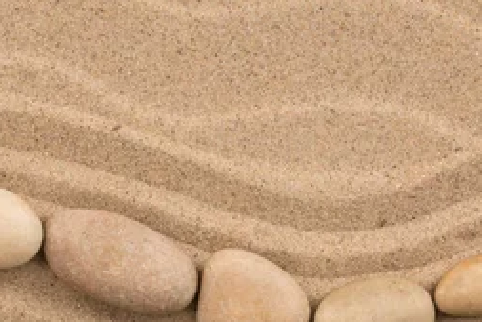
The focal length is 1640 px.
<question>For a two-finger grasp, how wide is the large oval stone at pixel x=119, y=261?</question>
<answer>2.8 centimeters</answer>
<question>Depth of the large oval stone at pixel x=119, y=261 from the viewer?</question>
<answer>54.3 centimeters</answer>
